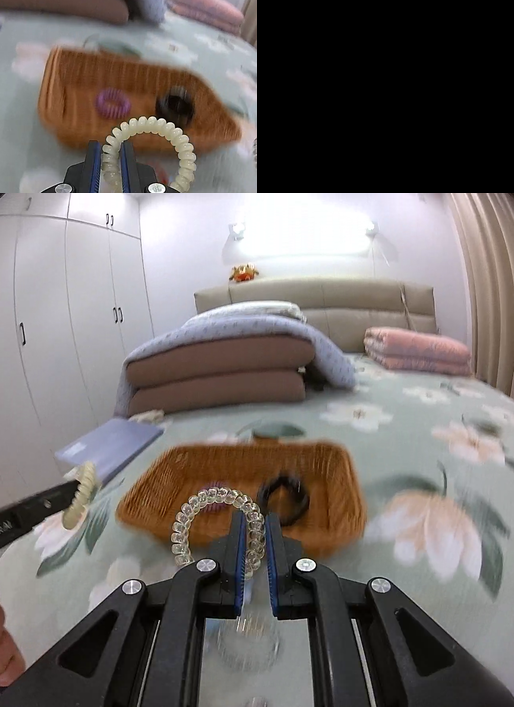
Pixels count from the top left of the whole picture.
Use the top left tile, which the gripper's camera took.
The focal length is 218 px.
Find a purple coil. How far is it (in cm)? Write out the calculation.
Pixel: (112, 102)
Endpoints: (94, 103), (130, 103)
Span in the image = 130 − 94 = 36 px
Actual span ≈ 5.2 cm
Distance = focal length × actual span ÷ span in the image = 218 × 5.2 ÷ 36 = 31.5 cm
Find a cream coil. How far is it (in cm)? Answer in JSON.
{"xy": [182, 149], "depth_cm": 12.7}
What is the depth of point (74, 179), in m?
0.086
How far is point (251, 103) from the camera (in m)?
0.517
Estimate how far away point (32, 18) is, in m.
0.587
